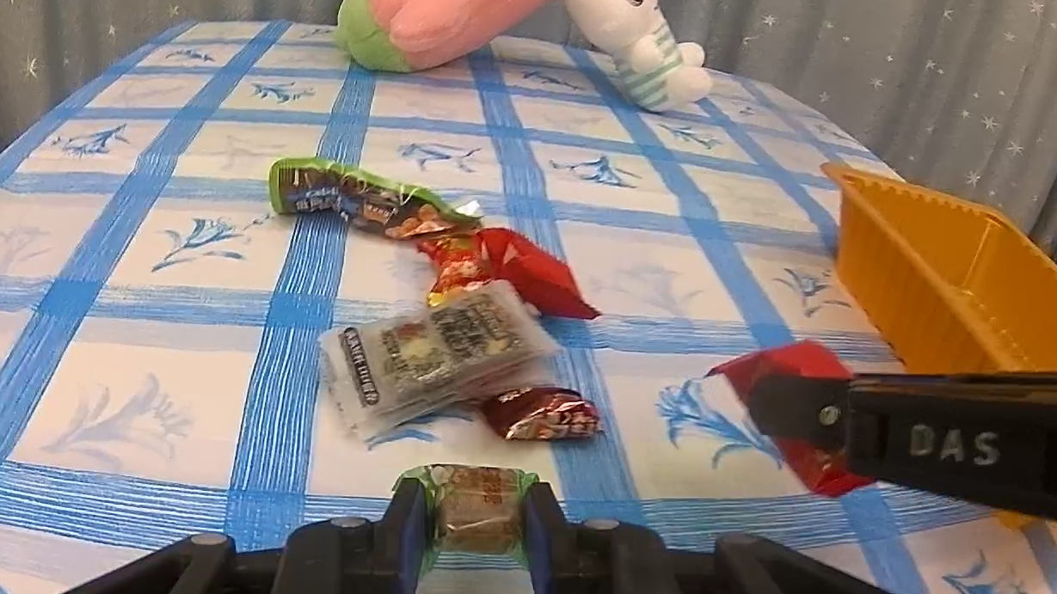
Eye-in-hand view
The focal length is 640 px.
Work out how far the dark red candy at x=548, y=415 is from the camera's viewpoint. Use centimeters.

About 22.3 centimeters from the camera.

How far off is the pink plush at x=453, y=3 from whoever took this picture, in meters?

Estimated at 0.462 meters.

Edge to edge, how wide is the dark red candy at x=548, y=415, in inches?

My estimate is 0.8 inches.

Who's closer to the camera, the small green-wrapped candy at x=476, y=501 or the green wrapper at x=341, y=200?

The small green-wrapped candy is closer to the camera.

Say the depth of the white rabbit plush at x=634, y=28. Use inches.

Its depth is about 19.2 inches.

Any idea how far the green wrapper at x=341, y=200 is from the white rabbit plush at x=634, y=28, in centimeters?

approx 32.7 centimeters

